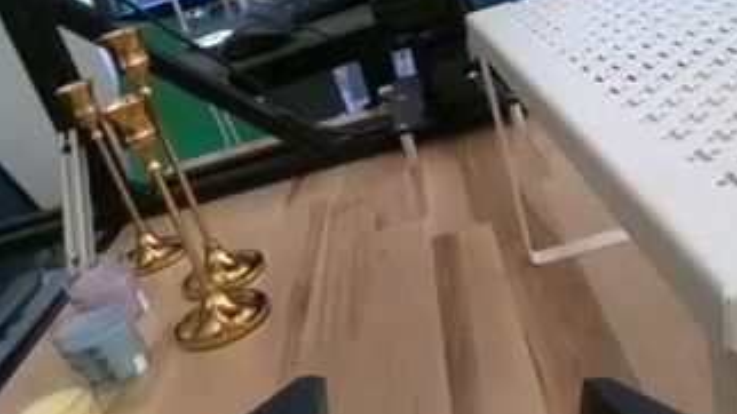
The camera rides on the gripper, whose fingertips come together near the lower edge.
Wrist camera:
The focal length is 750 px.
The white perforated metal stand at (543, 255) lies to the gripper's right.
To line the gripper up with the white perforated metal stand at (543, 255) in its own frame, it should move 8.1 cm to the right and 9.5 cm down.
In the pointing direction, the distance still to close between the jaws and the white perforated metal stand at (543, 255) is 34.8 cm.
